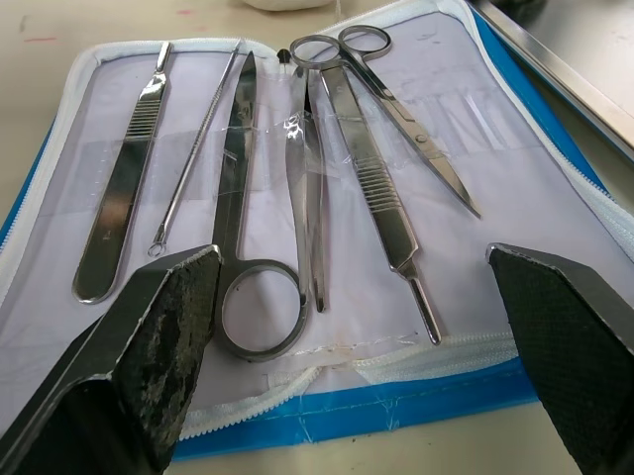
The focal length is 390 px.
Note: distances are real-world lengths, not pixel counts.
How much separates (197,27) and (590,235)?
207 millimetres

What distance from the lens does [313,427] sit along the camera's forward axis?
8.3 cm

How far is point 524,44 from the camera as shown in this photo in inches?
6.61

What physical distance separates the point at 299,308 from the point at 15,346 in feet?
0.22

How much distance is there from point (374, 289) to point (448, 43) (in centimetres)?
13.0

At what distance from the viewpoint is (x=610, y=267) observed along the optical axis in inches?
3.87

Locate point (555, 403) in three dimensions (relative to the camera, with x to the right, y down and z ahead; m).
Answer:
(0.044, 0.031, 0.071)

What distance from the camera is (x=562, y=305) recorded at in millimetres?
69

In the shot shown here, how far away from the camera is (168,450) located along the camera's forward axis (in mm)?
69

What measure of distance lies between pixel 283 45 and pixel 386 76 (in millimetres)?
61

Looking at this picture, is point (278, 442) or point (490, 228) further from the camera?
point (490, 228)

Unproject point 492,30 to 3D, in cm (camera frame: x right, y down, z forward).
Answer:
(8.4, -9.6, 18.3)

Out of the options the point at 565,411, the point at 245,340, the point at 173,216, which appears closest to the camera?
the point at 565,411

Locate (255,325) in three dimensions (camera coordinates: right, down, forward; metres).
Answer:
(-0.015, 0.022, 0.097)

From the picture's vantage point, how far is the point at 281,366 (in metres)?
0.09

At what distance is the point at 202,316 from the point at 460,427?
6.0cm

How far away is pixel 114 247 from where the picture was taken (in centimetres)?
11.0

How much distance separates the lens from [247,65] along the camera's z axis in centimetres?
16.6

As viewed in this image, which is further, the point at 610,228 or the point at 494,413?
the point at 610,228

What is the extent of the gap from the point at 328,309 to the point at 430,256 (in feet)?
0.10

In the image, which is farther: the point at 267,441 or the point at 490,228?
the point at 490,228

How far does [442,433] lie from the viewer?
0.266 ft

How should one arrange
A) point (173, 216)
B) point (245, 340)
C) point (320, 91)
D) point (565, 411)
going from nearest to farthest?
1. point (565, 411)
2. point (245, 340)
3. point (173, 216)
4. point (320, 91)
